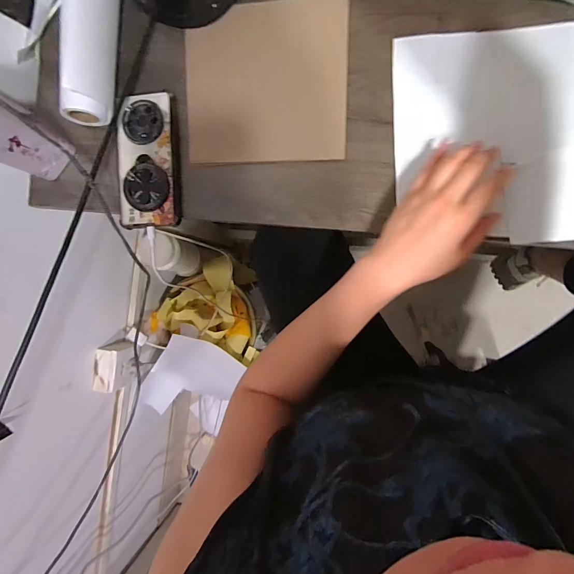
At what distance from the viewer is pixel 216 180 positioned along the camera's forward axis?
429 mm

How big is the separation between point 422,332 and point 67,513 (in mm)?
971

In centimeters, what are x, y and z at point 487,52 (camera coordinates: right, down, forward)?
(22.0, -25.7, 39.1)

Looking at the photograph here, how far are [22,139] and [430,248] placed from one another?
45.1cm

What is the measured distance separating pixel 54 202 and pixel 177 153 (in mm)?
199

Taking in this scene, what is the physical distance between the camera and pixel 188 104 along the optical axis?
44.5 centimetres

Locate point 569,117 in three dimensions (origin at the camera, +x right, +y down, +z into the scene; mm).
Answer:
(305, -183, 386)

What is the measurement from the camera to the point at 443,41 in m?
0.40

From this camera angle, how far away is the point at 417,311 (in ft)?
3.52

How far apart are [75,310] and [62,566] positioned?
0.52 meters

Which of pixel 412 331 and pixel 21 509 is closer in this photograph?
pixel 21 509

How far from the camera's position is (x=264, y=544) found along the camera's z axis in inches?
9.15

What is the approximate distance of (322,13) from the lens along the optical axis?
16.29 inches

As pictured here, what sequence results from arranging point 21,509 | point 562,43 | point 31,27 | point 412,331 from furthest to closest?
point 412,331, point 21,509, point 31,27, point 562,43

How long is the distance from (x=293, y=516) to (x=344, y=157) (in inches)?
14.18

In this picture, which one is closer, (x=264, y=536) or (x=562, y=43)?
(x=264, y=536)

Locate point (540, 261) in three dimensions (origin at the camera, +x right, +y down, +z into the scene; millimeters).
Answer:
(564, -56, 796)

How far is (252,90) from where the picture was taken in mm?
434

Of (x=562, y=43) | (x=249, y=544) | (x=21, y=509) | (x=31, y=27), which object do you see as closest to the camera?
(x=249, y=544)

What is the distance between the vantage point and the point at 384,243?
0.36 m

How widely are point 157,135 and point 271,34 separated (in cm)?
18.3

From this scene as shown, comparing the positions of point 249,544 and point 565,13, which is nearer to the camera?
point 249,544

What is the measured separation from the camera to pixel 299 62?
0.42m
